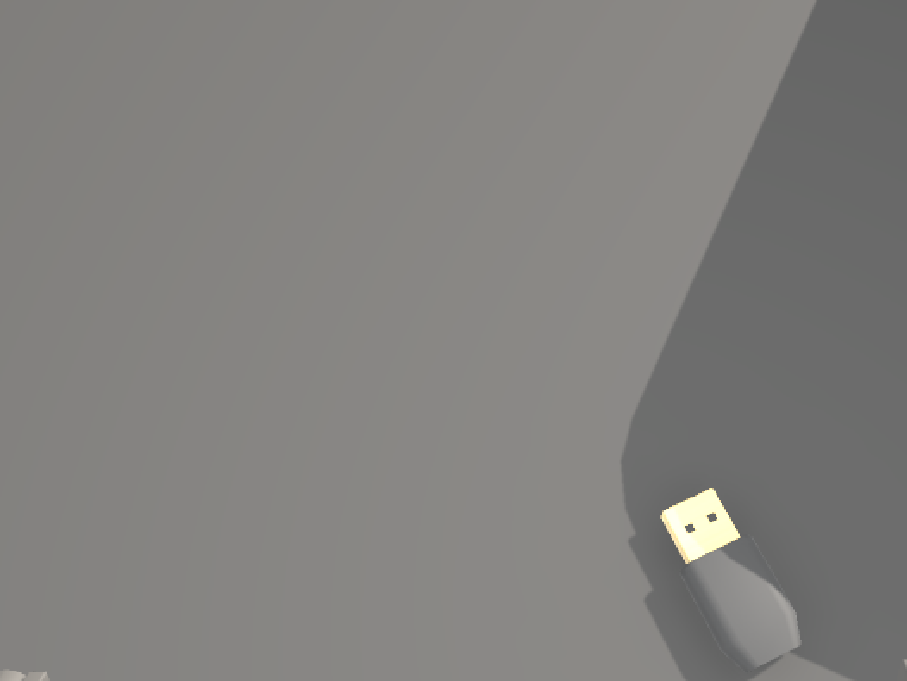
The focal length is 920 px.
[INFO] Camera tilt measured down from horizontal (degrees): 63
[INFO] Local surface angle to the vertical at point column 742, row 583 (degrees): 90
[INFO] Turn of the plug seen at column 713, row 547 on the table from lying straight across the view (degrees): 67
